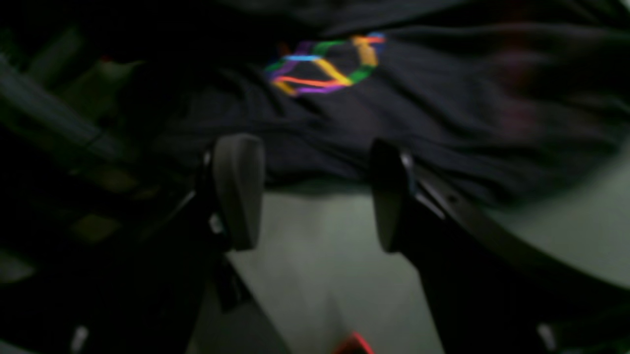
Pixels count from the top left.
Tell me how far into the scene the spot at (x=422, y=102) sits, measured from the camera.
The depth is 237 millimetres.
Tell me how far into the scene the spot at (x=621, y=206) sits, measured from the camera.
The depth is 166 millimetres.
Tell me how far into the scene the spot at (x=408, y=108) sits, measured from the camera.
The depth is 237 millimetres.
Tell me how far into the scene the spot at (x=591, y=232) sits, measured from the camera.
The depth is 164 millimetres.
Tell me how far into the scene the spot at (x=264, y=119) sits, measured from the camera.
The depth is 265 millimetres.
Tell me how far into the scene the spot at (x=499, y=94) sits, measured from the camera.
The depth is 221 millimetres.
